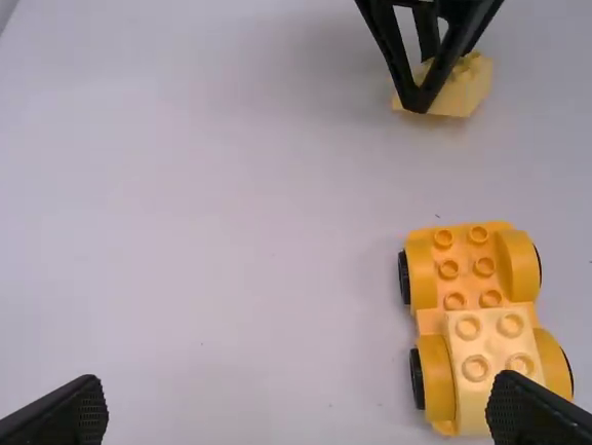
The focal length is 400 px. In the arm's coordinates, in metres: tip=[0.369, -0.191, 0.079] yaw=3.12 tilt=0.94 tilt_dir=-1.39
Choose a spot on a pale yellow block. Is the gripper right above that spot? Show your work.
Pale yellow block: pixel (488, 339)
Going straight down, the gripper lands at: (361, 420)
Offset right in the image ≈ 0.057 m
Offset up in the image ≈ 0.026 m
Image right, in the arm's axes = (cos(yaw), sin(yaw)) = (cos(3.12), sin(3.12)) = (-1.000, 0.022)
Image up, in the arm's axes = (-sin(yaw), cos(yaw)) = (-0.022, -1.000)
Move = offset right × image right + offset up × image up = 0.057 × (-1.000, 0.022) + 0.026 × (-0.022, -1.000) = (-0.058, -0.025) m
Goal = tip + move = (0.369, -0.191) + (-0.058, -0.025) = (0.311, -0.216) m
Distance to move = √((-0.058)² + (-0.025)²) = 0.063 m
Lined up (within 0.02 m)? 0.063 ≥ 0.02, so no
